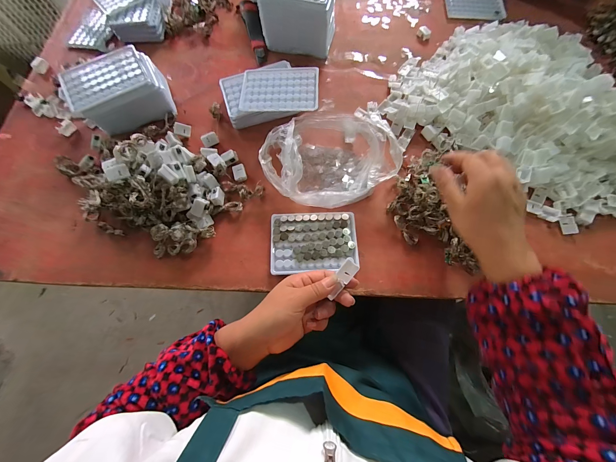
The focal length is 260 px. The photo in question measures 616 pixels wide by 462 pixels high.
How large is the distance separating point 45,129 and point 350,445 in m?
0.678

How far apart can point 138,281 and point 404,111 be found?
0.523m

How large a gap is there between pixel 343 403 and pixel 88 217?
1.471ft

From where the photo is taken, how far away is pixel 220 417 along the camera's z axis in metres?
0.230

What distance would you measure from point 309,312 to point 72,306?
3.034 ft

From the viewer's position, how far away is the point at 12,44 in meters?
0.880

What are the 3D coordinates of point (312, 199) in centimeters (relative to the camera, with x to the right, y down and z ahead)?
(0.8, -4.9, 40.7)

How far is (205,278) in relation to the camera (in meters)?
0.388

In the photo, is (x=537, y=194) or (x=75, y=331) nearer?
(x=537, y=194)

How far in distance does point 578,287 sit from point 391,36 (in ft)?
1.881

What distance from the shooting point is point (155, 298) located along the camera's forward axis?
0.878 meters

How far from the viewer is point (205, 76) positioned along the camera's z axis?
533mm

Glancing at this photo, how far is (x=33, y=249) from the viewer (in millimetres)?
413

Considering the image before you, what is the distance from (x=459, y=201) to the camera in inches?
11.72

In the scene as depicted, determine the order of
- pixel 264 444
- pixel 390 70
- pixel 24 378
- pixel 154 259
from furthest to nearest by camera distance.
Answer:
pixel 24 378, pixel 390 70, pixel 154 259, pixel 264 444

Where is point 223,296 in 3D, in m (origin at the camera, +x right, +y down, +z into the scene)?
(-0.280, 0.219, 0.881)

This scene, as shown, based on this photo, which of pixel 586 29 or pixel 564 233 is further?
pixel 586 29

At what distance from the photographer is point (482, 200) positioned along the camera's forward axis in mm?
277

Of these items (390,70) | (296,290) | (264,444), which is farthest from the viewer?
(390,70)

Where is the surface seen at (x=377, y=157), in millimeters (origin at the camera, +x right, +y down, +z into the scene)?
(113, -119, 426)

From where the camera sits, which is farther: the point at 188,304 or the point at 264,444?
the point at 188,304

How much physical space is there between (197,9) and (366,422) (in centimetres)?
79.9

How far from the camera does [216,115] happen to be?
47.8 cm
